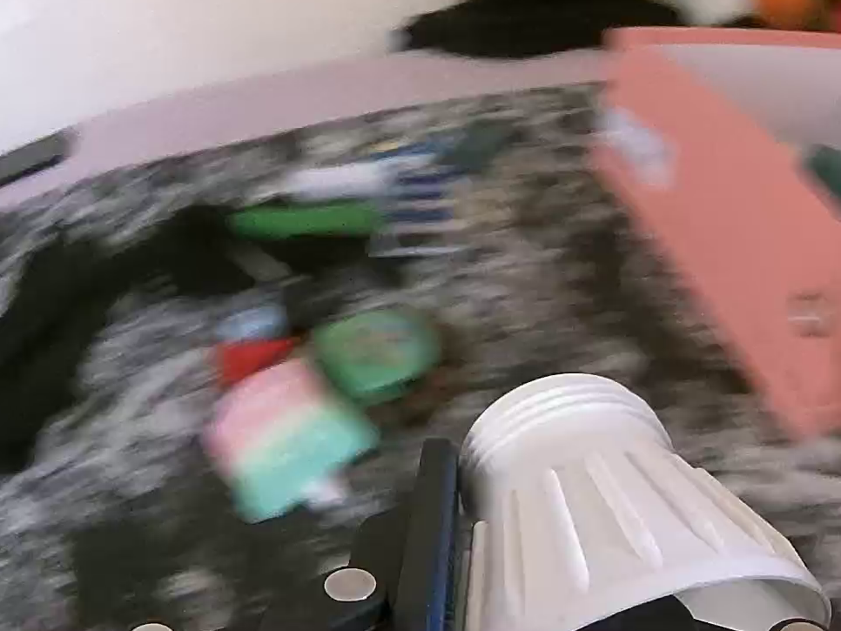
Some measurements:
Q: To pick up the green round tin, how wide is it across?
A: ~7.3 centimetres
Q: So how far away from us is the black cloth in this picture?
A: ~37.0 centimetres
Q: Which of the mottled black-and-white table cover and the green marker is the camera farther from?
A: the green marker
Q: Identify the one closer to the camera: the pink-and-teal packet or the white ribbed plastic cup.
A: the white ribbed plastic cup
